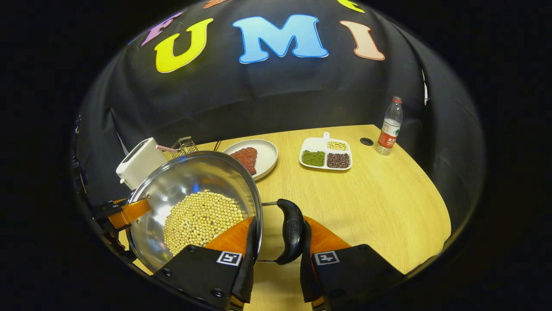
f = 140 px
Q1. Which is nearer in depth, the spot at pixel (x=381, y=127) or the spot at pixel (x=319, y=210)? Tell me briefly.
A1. Should be the spot at pixel (x=319, y=210).

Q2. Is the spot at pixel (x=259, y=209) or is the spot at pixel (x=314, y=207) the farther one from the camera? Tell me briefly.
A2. The spot at pixel (x=314, y=207), I'd say.

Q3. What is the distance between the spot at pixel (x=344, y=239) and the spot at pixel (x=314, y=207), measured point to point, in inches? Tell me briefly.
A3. Estimated: 4.3 in.

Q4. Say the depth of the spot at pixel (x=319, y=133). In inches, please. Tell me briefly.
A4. 21.6 in, roughly.

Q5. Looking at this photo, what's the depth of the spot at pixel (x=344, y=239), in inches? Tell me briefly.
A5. Approximately 8.1 in.

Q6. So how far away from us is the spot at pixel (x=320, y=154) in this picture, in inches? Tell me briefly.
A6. Somewhere near 16.3 in.

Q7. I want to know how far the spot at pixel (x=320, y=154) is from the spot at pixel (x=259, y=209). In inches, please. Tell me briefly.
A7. That's roughly 13.0 in.

